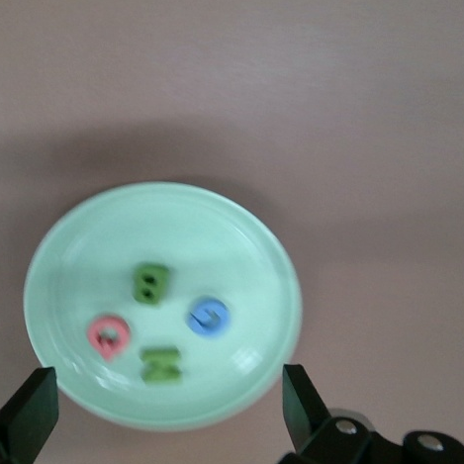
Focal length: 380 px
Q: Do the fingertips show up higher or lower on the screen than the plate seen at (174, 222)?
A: Lower
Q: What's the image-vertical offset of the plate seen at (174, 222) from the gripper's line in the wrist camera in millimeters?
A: Up by 54 millimetres
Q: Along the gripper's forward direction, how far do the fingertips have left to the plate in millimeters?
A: Approximately 121 millimetres
